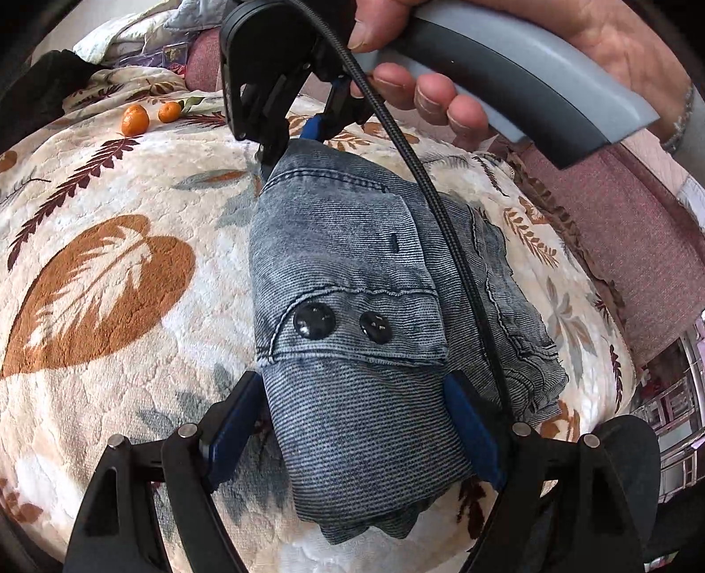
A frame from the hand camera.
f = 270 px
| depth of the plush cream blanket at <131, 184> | 16.7 cm |
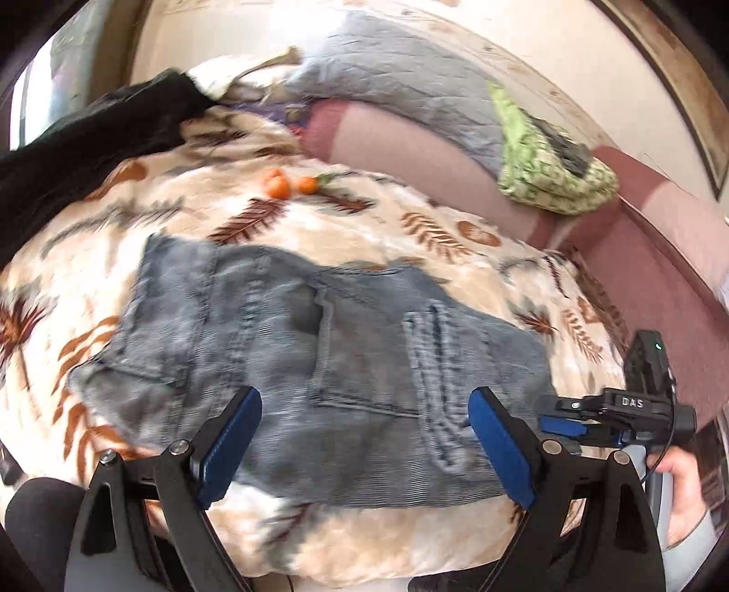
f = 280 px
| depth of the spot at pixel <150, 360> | 13.4 cm |
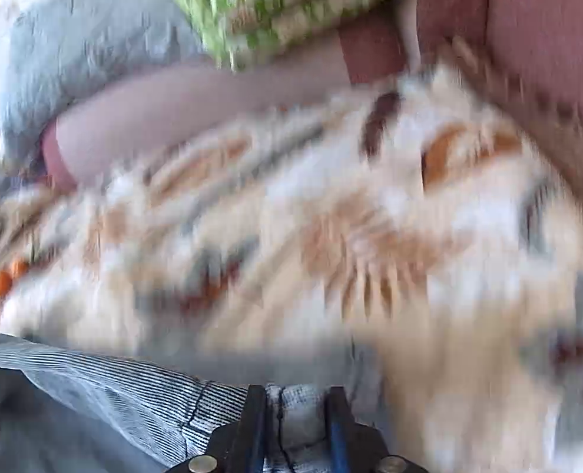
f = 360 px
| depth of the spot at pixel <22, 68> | 60.3 cm |
